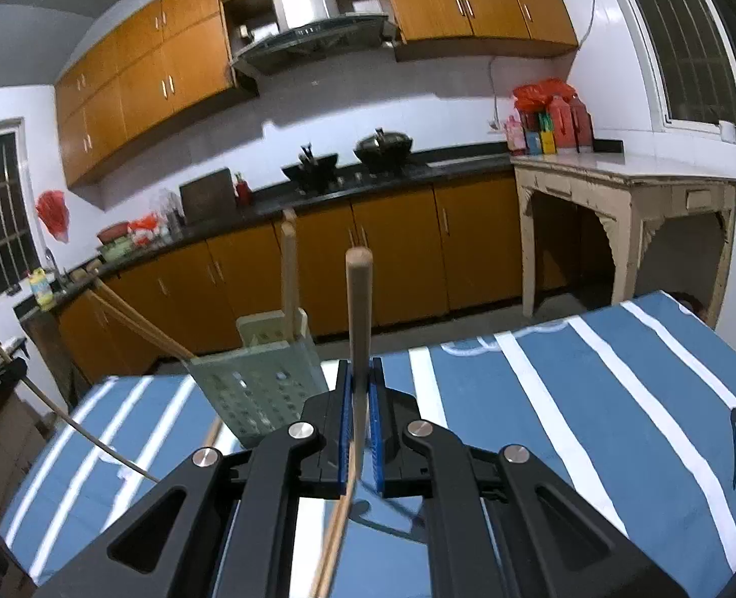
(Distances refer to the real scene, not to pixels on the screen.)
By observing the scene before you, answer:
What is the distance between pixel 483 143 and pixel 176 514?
2.132 m

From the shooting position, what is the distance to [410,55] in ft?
4.707

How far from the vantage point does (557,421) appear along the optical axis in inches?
11.14

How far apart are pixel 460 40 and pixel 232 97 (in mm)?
1365

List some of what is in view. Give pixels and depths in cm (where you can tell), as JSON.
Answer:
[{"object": "holder", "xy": [260, 392], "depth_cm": 29.9}, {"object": "pale side table", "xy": [628, 226]}]

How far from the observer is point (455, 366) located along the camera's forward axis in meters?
0.412

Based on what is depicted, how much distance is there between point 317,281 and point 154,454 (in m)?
1.256

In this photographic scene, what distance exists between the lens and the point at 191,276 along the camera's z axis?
153.3cm

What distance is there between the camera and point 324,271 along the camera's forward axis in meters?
1.521

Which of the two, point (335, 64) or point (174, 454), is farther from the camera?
point (335, 64)

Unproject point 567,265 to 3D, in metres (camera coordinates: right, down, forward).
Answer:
(1.125, -0.178, 1.492)

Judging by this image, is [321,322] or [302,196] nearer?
[302,196]

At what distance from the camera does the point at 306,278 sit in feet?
5.053

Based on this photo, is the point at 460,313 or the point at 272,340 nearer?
the point at 272,340

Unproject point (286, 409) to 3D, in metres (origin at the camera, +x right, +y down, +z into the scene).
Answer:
(-0.087, 0.119, 0.314)

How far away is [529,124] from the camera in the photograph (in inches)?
61.15

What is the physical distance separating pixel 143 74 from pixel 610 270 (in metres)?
3.167

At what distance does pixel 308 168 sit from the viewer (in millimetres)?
1457
